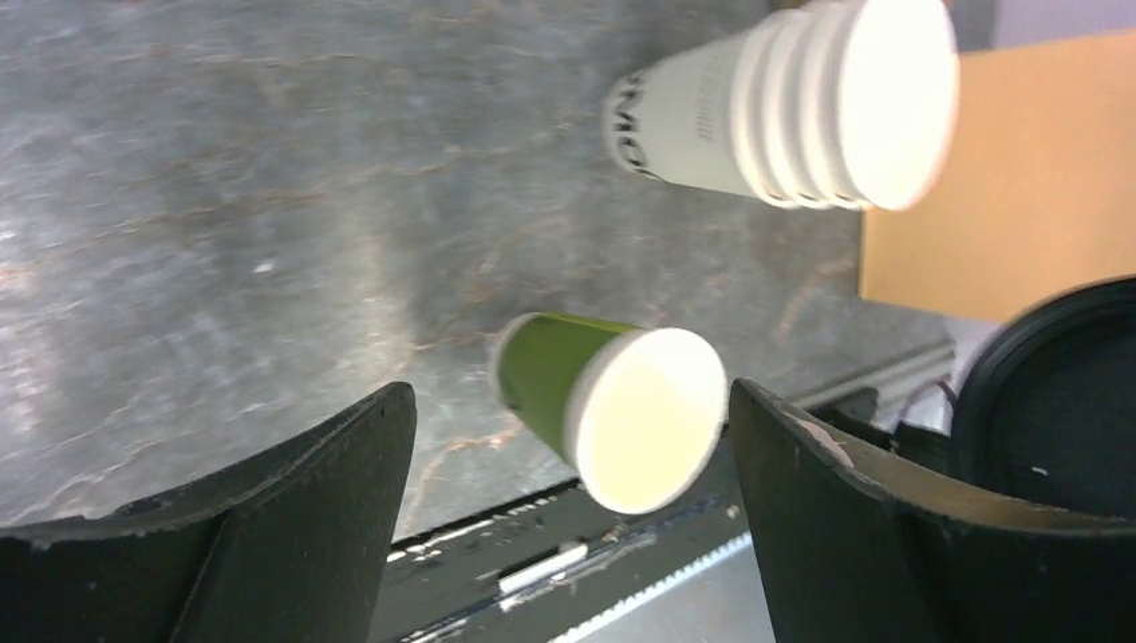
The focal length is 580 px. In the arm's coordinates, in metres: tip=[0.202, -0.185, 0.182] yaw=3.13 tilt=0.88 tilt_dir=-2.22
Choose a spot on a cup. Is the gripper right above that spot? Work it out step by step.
Cup: pixel (612, 387)
Going straight down, the gripper lands at: (367, 301)
Gap right in the picture ≈ 0.068 m
Gap up in the picture ≈ -0.028 m
Picture right, in the arm's axes = (cos(yaw), sin(yaw)) = (cos(3.13), sin(3.13)) = (-1.000, 0.012)
Picture up, in the arm's axes = (-sin(yaw), cos(yaw)) = (-0.012, -1.000)
Move = gap right × picture right + gap up × picture up = 0.068 × (-1.000, 0.012) + (-0.028) × (-0.012, -1.000) = (-0.068, 0.029) m
Target = tip + move = (0.202, -0.185) + (-0.068, 0.029) = (0.134, -0.156) m
Length of the move = √((-0.068)² + 0.029²) = 0.074 m
Lined up (within 0.02 m)? 0.074 ≥ 0.02, so no
